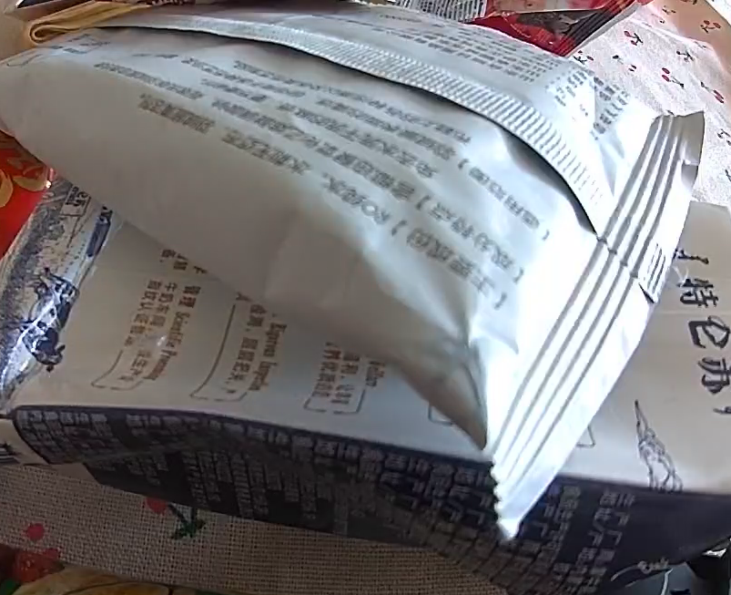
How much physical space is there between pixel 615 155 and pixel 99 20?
0.100 metres

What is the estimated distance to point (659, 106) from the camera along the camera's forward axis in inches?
9.05

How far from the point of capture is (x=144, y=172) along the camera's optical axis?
0.226 feet

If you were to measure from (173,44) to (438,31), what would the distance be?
4.8 cm

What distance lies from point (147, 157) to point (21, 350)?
3.1 cm

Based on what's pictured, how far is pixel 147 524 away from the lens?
0.330ft

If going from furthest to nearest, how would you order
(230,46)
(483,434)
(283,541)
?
1. (283,541)
2. (230,46)
3. (483,434)

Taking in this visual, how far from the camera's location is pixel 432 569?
0.109 m

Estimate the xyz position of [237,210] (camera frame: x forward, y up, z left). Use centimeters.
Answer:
(6.5, 1.0, 1.5)

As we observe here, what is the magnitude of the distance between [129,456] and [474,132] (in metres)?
0.061

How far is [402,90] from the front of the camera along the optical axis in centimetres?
7.6

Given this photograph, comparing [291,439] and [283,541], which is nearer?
[291,439]

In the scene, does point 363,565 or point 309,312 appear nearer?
point 309,312

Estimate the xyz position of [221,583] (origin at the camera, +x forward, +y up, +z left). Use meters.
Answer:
(0.098, -0.057, 0.025)

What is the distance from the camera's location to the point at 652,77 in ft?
0.802

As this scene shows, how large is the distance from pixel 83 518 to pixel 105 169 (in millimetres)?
72

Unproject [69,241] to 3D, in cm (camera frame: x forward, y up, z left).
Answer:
(7.3, 0.8, 4.3)

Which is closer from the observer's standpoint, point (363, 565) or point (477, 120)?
point (477, 120)

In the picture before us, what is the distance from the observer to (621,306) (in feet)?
0.234

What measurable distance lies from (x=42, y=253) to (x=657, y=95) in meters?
0.270

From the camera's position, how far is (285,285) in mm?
63

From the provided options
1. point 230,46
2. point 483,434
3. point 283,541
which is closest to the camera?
point 483,434

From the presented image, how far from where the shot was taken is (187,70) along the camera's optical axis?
0.247 feet
